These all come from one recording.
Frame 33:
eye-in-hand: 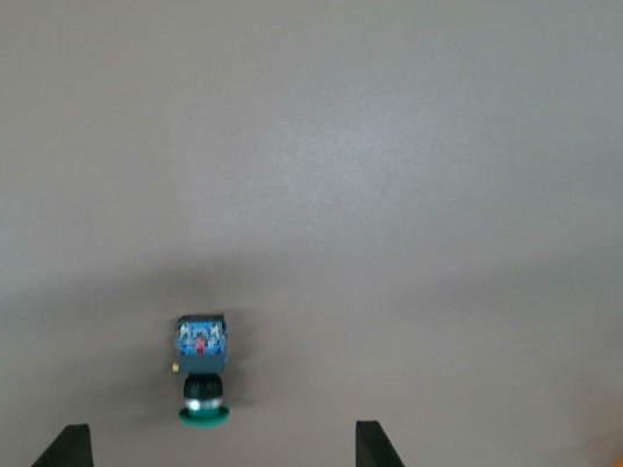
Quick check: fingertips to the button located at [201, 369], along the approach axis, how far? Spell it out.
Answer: fourteen centimetres
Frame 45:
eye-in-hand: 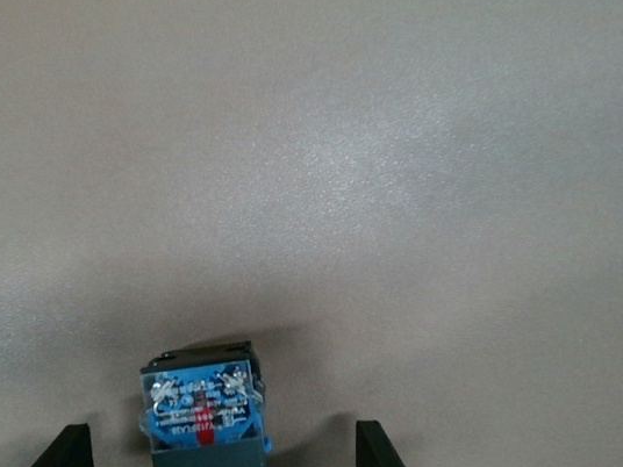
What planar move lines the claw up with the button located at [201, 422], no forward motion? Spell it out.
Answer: zero centimetres left / two centimetres up
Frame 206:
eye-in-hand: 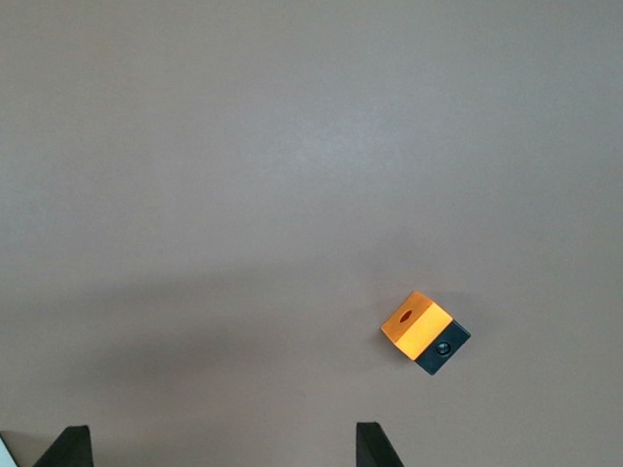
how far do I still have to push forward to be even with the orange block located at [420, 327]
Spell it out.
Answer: thirty-eight centimetres
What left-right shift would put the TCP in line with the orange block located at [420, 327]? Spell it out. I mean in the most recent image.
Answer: twenty-two centimetres right
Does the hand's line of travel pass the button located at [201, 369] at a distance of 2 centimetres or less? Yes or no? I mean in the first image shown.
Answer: no
